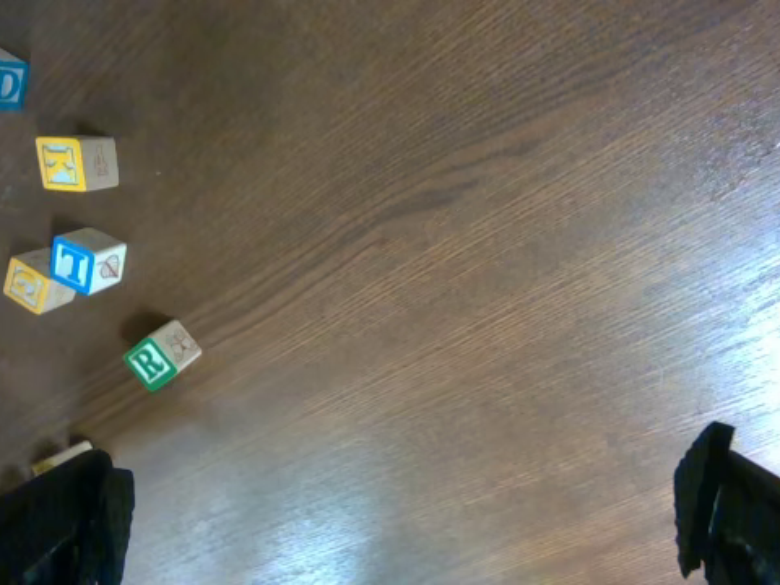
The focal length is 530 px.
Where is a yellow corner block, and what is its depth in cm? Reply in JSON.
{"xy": [59, 148], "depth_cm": 30.5}
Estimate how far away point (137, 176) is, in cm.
33.3
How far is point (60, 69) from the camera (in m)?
0.323
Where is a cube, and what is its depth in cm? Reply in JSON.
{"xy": [86, 260], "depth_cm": 32.5}
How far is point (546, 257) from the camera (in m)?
0.293
